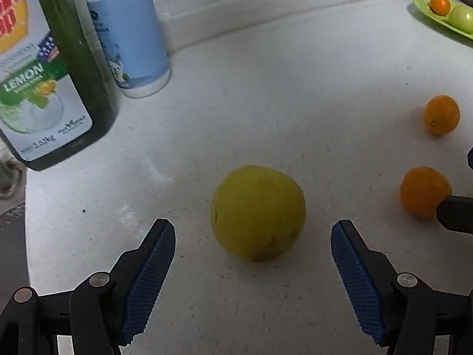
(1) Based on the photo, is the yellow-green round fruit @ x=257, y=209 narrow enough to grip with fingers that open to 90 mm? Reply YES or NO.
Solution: YES
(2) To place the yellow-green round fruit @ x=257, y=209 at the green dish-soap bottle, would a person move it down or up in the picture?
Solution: up
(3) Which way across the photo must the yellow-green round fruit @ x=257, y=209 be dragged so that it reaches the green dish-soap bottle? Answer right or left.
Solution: left
